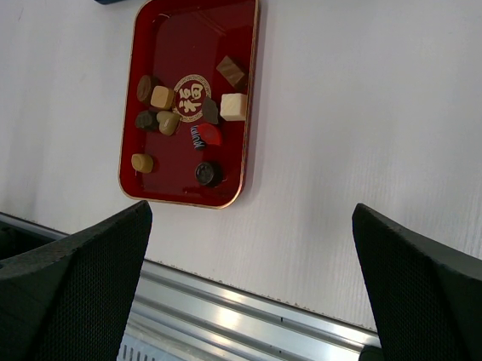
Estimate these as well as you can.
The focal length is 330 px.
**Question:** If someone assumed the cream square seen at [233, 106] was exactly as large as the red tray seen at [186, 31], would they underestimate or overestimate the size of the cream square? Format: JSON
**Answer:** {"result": "overestimate"}

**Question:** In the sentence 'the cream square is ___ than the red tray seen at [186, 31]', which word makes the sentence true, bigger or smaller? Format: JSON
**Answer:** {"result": "smaller"}

